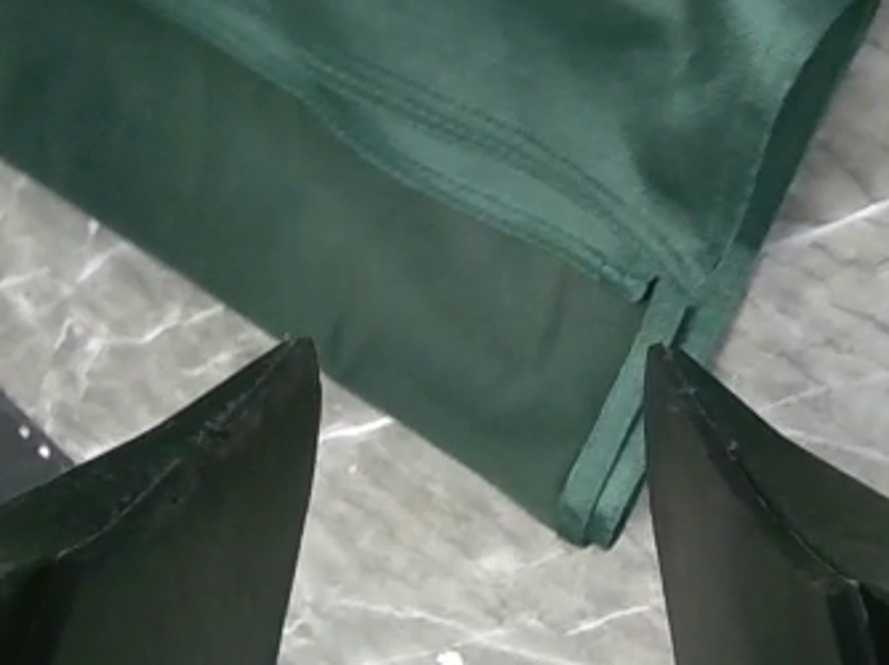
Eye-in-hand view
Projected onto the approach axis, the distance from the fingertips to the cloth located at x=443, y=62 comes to 9.6 cm.
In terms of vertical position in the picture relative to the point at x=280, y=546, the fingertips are further up.
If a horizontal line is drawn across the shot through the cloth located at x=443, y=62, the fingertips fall below it.
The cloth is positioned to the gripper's left.
